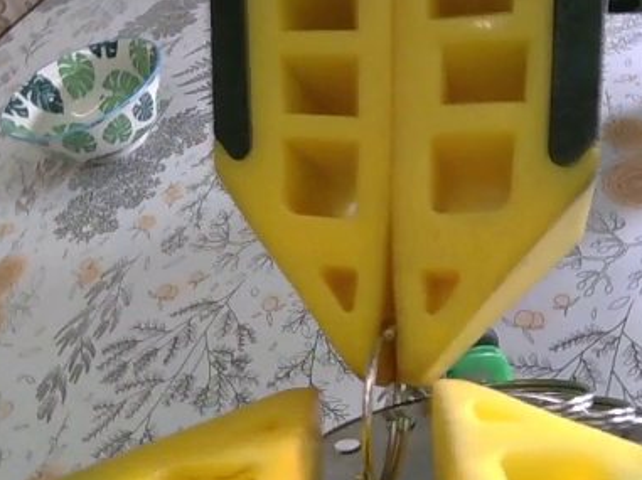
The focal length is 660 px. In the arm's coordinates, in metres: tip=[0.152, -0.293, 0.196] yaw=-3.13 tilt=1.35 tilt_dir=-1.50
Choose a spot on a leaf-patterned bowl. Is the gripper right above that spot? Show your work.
Leaf-patterned bowl: at (86, 125)
Where the gripper would land: (377, 416)
Error right in the image ~ -0.222 m
Error up in the image ~ 0.310 m
Image right, in the arm's axes = (cos(yaw), sin(yaw)) = (cos(-3.13), sin(-3.13)) = (-1.000, -0.012)
Image up, in the arm's axes = (-sin(yaw), cos(yaw)) = (0.012, -1.000)
Move = error right * image right + error up * image up = -0.222 * (-1.000, -0.012) + 0.310 * (0.012, -1.000) = (0.226, -0.307) m
Target = tip + move = (0.152, -0.293) + (0.226, -0.307) = (0.378, -0.600) m
Length of the move = sqrt(0.226**2 + (-0.307)**2) = 0.381 m
Lined up (within 0.02 m)? 0.381 >= 0.02, so no
